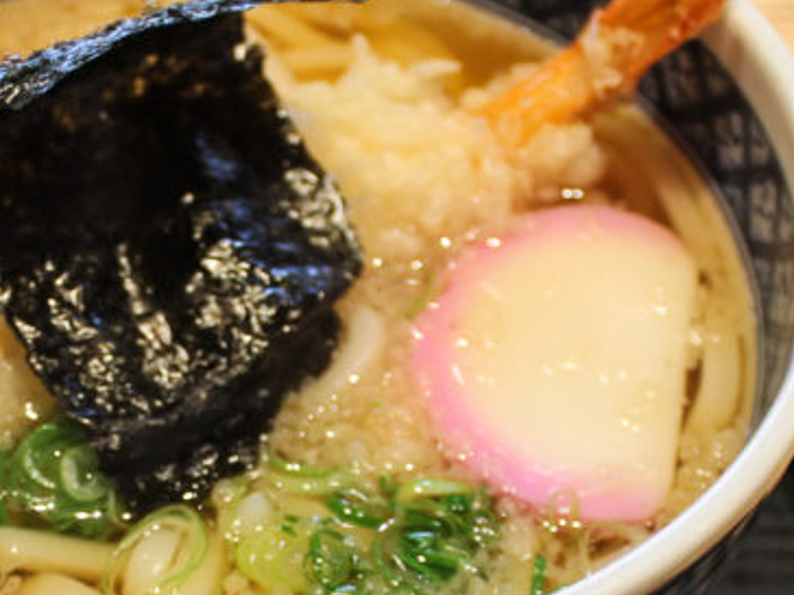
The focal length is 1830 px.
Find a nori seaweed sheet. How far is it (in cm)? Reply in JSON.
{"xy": [149, 232], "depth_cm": 25.2}
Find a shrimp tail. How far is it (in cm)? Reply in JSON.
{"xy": [622, 42], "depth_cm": 26.0}
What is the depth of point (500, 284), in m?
0.267
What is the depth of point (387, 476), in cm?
25.0
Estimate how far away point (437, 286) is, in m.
0.268
